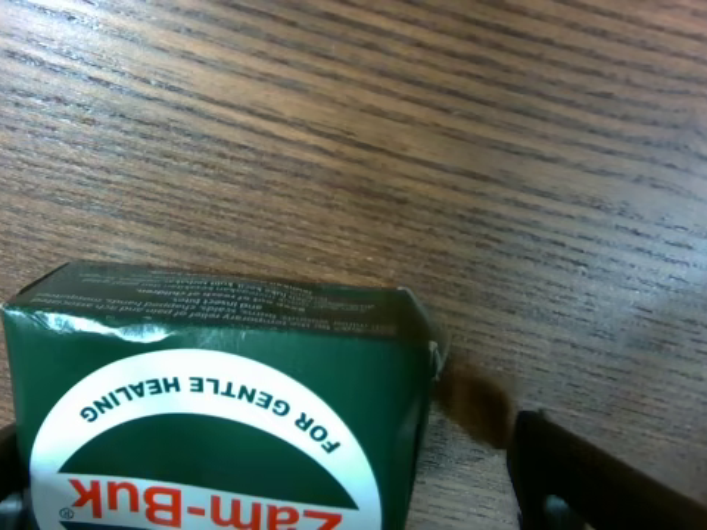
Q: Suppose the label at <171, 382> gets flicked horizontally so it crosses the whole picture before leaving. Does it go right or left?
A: right
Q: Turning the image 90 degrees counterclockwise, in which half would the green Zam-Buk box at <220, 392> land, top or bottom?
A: bottom
